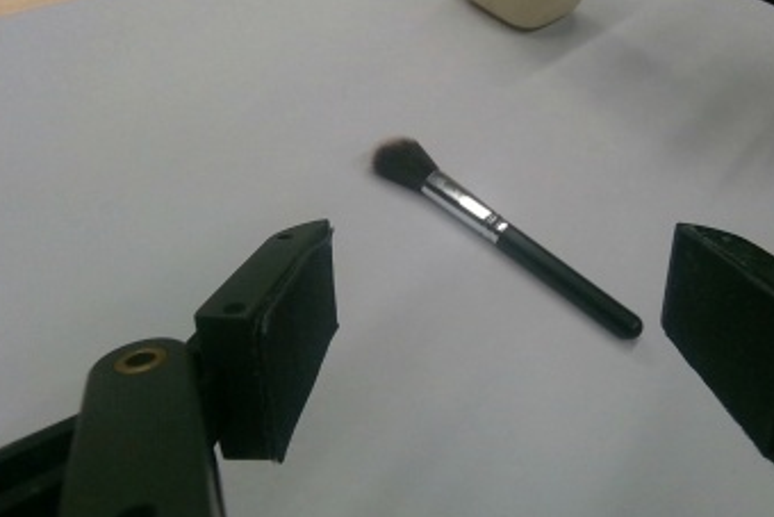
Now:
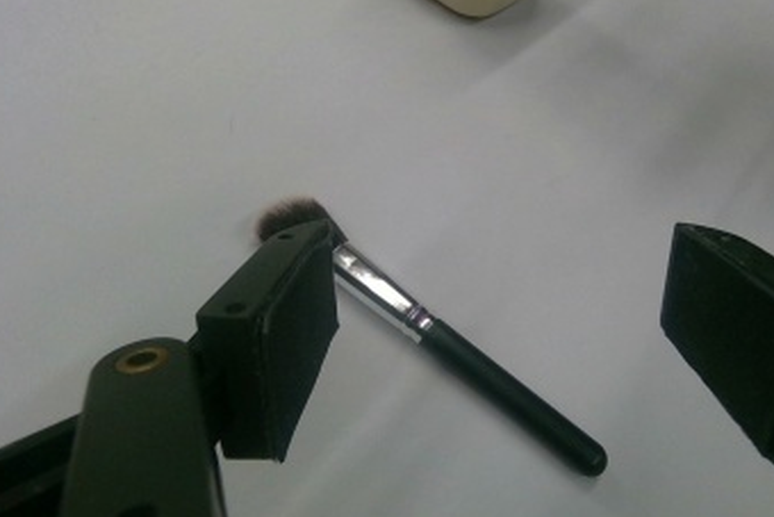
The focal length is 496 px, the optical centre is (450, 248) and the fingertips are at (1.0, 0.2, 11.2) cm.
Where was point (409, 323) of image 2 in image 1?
[489, 226]
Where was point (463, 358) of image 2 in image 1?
[531, 251]
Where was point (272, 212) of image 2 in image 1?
[385, 145]
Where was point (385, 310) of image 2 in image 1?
[470, 218]
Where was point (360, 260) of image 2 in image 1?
[450, 182]
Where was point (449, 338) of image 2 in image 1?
[520, 238]
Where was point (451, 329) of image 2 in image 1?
[522, 232]
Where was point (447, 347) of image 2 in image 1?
[518, 245]
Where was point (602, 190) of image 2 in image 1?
[629, 158]
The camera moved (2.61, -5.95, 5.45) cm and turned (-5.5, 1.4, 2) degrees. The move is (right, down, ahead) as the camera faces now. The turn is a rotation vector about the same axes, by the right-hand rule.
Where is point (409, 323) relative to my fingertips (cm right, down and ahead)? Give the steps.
In image 1: (489, 226)
Lens distortion: small
Without the rotation = (489, 226) rotated by (5.5, -1.4, -2) degrees = (475, 177)
Parallax in y = 177 - 323 = -146 px
Pixels from centre = 177 - 248 = -71 px
Depth = (focal length · move down - pixels from centre · move ahead) / parallax = (496 · (-5.95) - (-71) · 5.45) / (-146) = (-2951.2 - (-386.95)) / (-146) = -2564.25 / (-146) = 17.6 cm
Right of the camera = (x - centre x) · depth / focal length = (409 - 450) · 17.6 / 496 = -1.5 cm
Down from the camera = (y - centre y) · depth / focal length = (323 - 248) · 17.6 / 496 = 2.7 cm
From the fingertips = (right, down, depth) - fingertips = (-1.5, 2.7, 17.6) - (1.0, 0.2, 11.2) = (-2.5, 2.5, 6.4) cm
If I closed now, would that point be between the fingertips? no
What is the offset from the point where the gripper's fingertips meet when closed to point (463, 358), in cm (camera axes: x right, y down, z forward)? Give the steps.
In image 1: (531, 251)
Lens distortion: small
Without the rotation = (531, 251) rotated by (5.5, -1.4, -2) degrees = (518, 201)
Parallax in y = 201 - 358 = -157 px
Pixels from centre = 201 - 248 = -47 px
Depth = (focal length · move down - pixels from centre · move ahead) / parallax = (496 · (-5.95) - (-47) · 5.45) / (-157) = (-2951.2 - (-256.15)) / (-157) = -2695.05 / (-157) = 17.2 cm
Right of the camera = (x - centre x) · depth / focal length = (463 - 450) · 17.2 / 496 = 0.5 cm
Down from the camera = (y - centre y) · depth / focal length = (358 - 248) · 17.2 / 496 = 3.8 cm
From the fingertips = (right, down, depth) - fingertips = (0.5, 3.8, 17.2) - (1.0, 0.2, 11.2) = (-0.5, 3.6, 6.0) cm
If I closed now, would that point be between the fingertips? no
